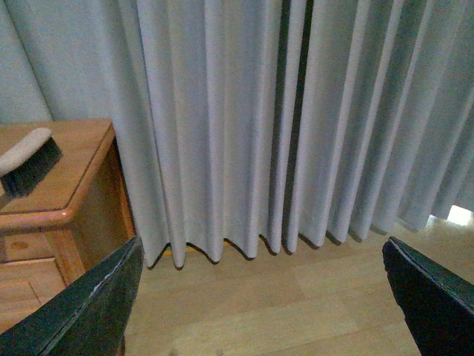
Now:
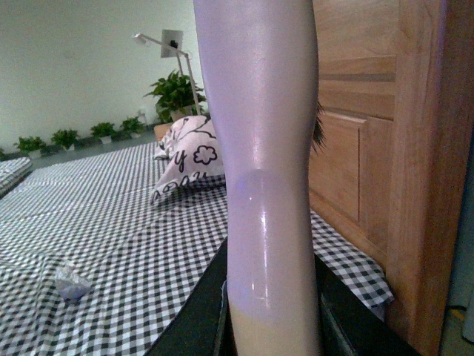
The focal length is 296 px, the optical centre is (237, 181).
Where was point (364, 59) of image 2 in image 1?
out of view
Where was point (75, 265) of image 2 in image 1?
out of view
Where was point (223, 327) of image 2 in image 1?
on the gripper
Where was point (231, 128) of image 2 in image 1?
moved
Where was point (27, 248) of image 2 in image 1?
out of view
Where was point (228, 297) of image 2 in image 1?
moved
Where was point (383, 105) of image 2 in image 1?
out of view
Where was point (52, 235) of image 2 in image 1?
out of view
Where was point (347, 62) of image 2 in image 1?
out of view
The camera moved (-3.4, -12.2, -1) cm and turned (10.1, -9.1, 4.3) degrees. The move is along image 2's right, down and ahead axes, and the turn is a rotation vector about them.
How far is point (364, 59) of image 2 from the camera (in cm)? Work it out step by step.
Match in image 1: out of view, so can't triangulate
Depth by eye ≈ 46.9 cm
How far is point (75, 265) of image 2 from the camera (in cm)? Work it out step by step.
Match in image 1: out of view, so can't triangulate
Depth by eye ≈ 68.2 cm
